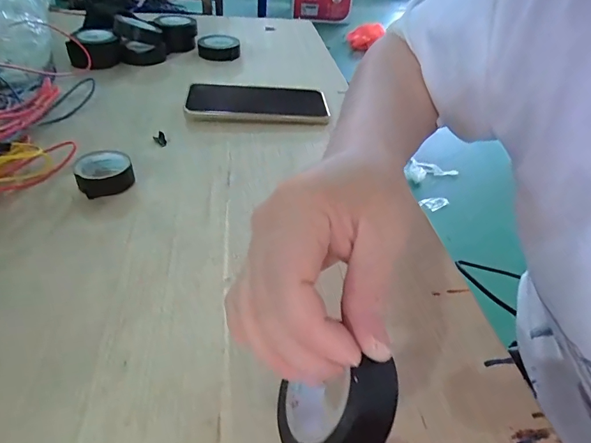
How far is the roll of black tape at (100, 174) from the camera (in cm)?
35.4
